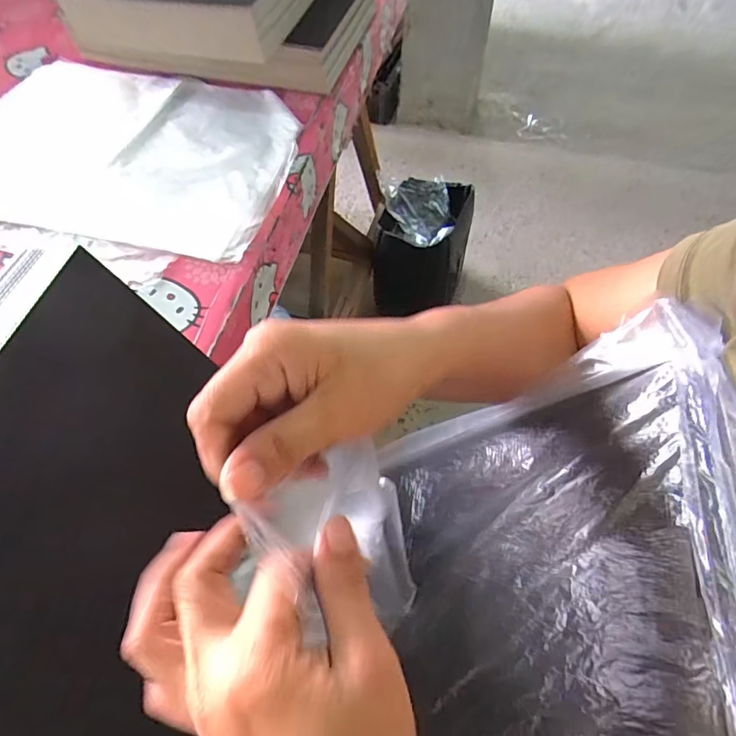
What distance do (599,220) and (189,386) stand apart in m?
1.86

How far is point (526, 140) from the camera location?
2072 millimetres

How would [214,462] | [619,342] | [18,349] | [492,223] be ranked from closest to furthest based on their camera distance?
1. [214,462]
2. [619,342]
3. [18,349]
4. [492,223]

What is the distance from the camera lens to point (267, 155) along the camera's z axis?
585 mm

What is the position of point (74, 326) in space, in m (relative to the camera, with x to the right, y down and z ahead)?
(-0.195, -0.028, 0.325)

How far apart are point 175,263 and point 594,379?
0.41 meters

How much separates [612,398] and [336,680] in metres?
0.21

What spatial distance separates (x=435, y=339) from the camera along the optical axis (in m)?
0.23

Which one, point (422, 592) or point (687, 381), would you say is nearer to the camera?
point (687, 381)

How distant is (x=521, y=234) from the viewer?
177.7 cm

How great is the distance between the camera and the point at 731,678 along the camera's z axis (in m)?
0.18

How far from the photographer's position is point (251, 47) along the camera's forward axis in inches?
22.34

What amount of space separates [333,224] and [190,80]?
0.62 meters

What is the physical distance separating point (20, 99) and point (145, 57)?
7.88 inches

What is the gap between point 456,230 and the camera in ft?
4.15

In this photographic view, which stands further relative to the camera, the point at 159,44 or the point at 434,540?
the point at 159,44

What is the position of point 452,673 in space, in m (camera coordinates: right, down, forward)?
(0.050, 0.182, 0.292)

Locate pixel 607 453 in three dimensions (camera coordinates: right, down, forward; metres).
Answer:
(0.130, 0.047, 0.267)

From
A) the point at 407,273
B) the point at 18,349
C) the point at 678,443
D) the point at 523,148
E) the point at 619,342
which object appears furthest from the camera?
the point at 523,148

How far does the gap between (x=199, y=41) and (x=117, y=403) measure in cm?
45.9

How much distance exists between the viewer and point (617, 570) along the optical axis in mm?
235

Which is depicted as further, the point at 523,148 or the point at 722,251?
the point at 523,148

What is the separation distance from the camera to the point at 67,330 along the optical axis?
0.33 meters
